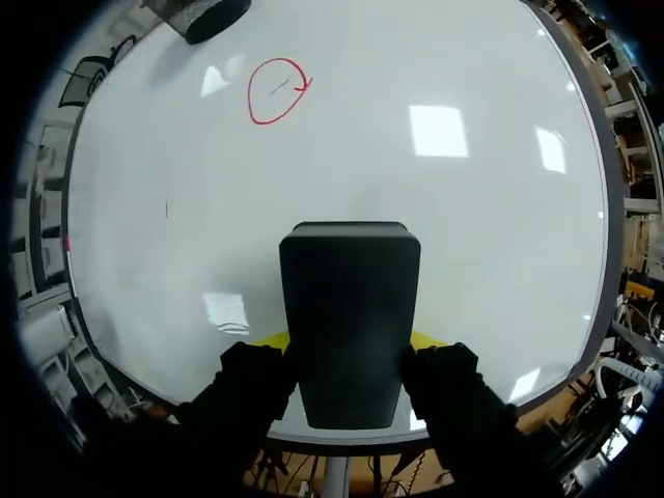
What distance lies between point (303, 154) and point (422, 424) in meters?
0.254

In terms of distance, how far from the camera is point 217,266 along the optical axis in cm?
13.5

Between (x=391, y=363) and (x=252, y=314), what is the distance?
10.1 cm

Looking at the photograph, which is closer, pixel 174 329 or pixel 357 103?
pixel 357 103

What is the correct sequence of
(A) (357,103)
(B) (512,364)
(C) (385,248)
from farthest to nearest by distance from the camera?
(B) (512,364) → (A) (357,103) → (C) (385,248)

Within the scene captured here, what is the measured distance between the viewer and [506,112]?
0.350ft

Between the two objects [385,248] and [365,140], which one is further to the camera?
[365,140]

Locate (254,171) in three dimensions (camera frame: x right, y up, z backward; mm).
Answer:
(-57, 49, -124)

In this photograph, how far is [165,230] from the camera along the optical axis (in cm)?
13.4

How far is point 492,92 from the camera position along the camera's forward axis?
10.5 cm

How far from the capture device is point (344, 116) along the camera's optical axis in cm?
11.6

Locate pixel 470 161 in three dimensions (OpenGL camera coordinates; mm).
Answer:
(81, 57, -116)

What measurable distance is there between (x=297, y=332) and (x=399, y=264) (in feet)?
0.155

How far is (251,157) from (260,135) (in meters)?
0.016

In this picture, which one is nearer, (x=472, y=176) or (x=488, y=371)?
(x=472, y=176)

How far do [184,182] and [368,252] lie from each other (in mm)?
150

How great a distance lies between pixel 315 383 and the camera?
0.086 m

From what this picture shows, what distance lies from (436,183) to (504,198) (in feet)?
0.179

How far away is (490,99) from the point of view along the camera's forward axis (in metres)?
0.106

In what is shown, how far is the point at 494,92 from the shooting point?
0.343ft

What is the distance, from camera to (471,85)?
106 mm

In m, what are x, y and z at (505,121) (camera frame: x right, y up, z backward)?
(0.119, 0.095, -0.108)

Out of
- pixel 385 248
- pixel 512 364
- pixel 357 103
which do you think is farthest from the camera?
pixel 512 364
